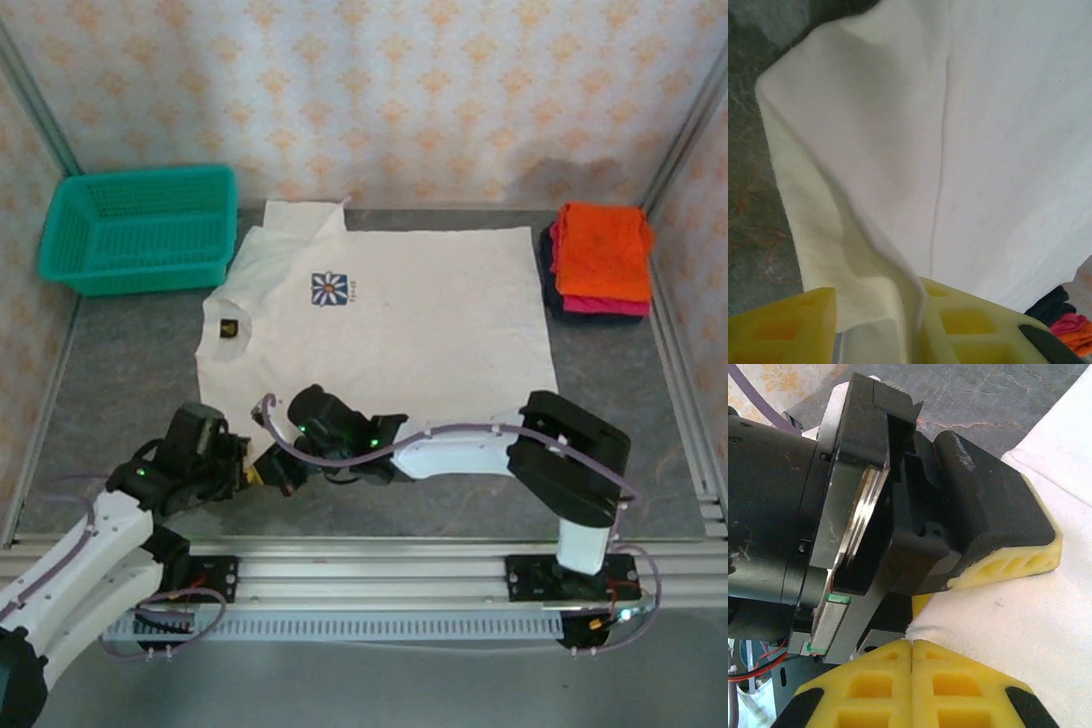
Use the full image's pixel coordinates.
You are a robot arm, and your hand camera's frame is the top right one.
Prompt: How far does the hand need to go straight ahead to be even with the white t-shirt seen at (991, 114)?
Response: Looking down the gripper's axis, the fingertips are behind the white t-shirt seen at (991, 114) by 0.05 metres.

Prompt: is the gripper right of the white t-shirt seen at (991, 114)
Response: Nope

